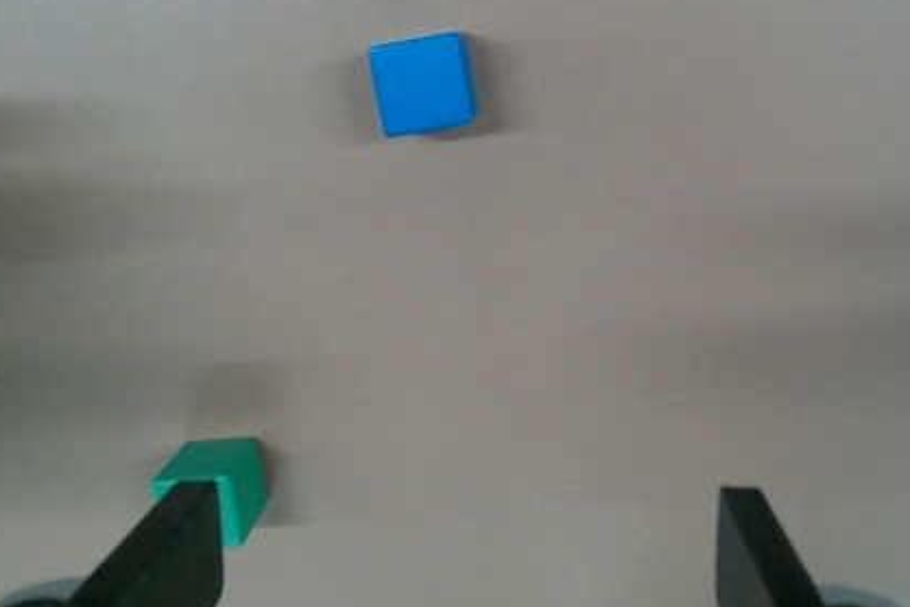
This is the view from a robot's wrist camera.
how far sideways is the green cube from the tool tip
With respect to the gripper tips, the lateral displacement of the green cube is 176 mm to the left.
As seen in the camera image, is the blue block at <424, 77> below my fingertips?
No.
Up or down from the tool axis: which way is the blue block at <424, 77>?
To aim directly at the blue block at <424, 77>, the end effector must shift, in its own frame, up.
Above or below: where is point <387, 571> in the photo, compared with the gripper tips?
In the photo, point <387, 571> is below the gripper tips.
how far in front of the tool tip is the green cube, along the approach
Measured along the approach axis, the fingertips are short of the green cube by 350 mm.
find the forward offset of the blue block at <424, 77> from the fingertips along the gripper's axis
Depth-wise, along the approach, the blue block at <424, 77> lies in front of the fingers by 301 mm.
